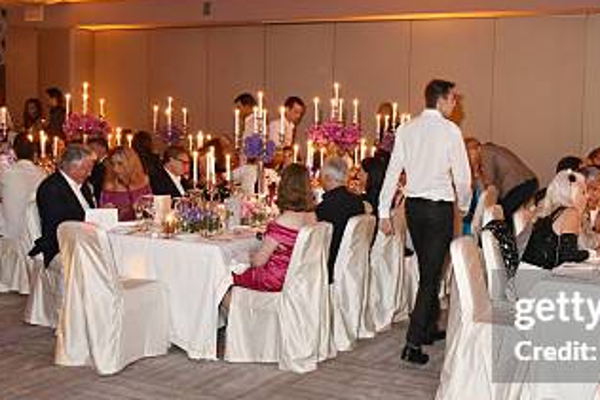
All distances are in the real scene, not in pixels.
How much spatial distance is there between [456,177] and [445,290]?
211 cm

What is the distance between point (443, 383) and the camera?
4.55m

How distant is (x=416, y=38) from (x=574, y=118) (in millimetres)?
2317

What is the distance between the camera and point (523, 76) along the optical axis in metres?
10.3

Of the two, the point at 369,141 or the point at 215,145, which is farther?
the point at 369,141

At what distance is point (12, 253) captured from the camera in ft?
23.4

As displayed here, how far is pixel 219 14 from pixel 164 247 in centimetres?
706

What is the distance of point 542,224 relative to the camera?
4.35 metres

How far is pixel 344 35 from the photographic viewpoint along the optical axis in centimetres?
1149

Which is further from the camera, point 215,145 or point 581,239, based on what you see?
point 215,145

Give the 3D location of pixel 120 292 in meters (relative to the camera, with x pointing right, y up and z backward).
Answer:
(-1.05, -0.55, -5.12)

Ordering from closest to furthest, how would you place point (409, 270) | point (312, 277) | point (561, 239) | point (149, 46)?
1. point (561, 239)
2. point (312, 277)
3. point (409, 270)
4. point (149, 46)

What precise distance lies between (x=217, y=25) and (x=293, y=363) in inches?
324

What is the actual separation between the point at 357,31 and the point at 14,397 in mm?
7787

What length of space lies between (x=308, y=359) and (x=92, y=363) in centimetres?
131

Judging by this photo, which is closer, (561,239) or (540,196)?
(561,239)

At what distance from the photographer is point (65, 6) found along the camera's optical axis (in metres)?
13.3

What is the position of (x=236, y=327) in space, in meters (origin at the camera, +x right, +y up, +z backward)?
(-0.38, -0.78, -5.24)

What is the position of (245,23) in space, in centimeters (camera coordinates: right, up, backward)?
(-74, 248, -1192)

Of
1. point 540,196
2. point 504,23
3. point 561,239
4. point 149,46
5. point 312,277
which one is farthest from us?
point 149,46

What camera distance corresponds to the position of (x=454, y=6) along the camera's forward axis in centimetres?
1001

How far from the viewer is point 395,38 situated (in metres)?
11.1

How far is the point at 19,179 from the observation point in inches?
275
